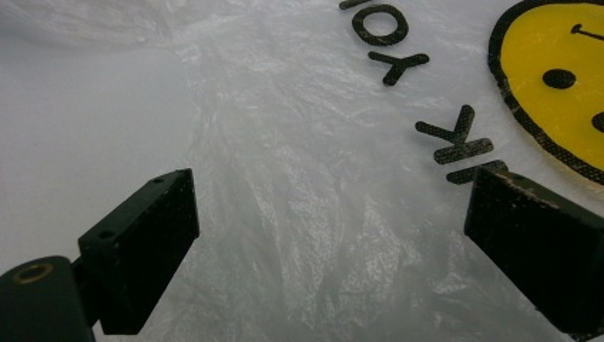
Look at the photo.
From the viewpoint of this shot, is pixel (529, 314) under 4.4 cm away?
no
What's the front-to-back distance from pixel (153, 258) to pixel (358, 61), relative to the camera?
~8.6 cm
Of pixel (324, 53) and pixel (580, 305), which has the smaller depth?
pixel (580, 305)
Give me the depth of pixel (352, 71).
~15.5 cm
